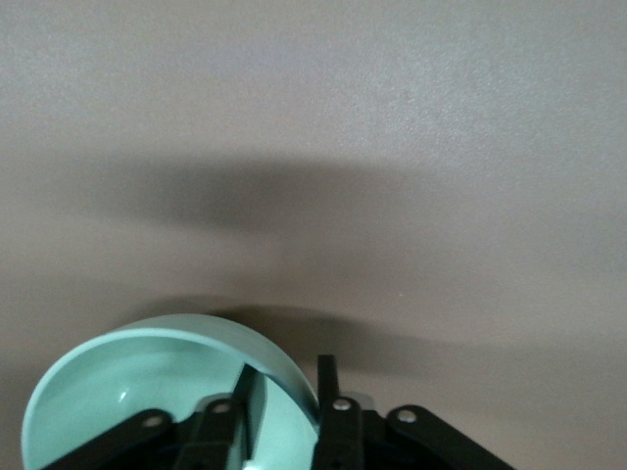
distance from the surface at x=150, y=85 to the surface at x=446, y=89 (inches) = 5.0
real distance the surface at x=116, y=363 to the surface at x=188, y=214 (inches) = 3.0
the surface at x=150, y=85 depth estimate (inches) = 6.5
depth at the surface at x=188, y=214 (inches) = 7.0
camera-to-surface at x=405, y=98 distance (inches) = 6.2
the surface at x=510, y=229 → the surface at x=405, y=98 length (inches) = 2.9
the surface at x=116, y=363 distance from viewpoint (inches) = 6.8
distance camera to the surface at x=446, y=89 (inches) = 6.1
